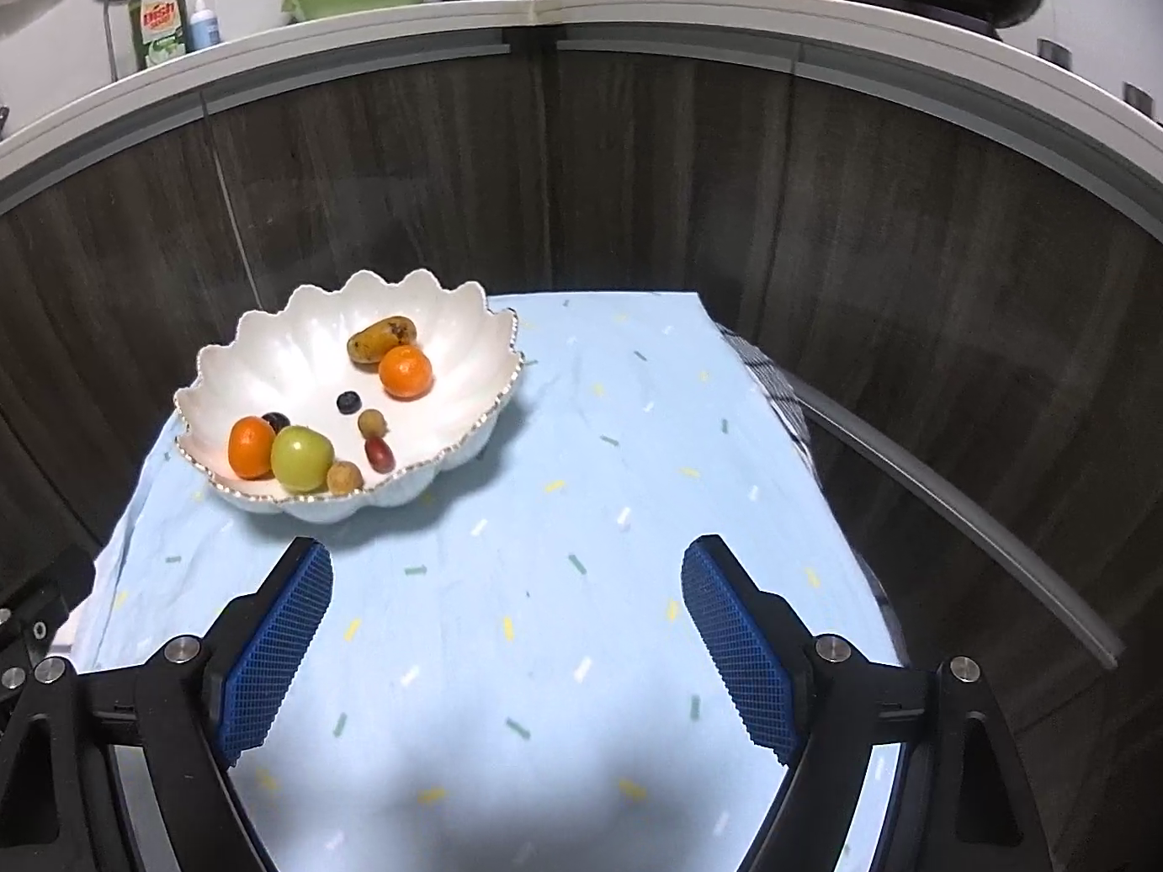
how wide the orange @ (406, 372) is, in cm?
roughly 4.3 cm
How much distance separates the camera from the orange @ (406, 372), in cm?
roughly 41.9 cm
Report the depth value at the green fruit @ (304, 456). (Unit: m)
roughly 0.338 m
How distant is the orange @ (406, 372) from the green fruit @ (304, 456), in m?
roughly 0.117 m
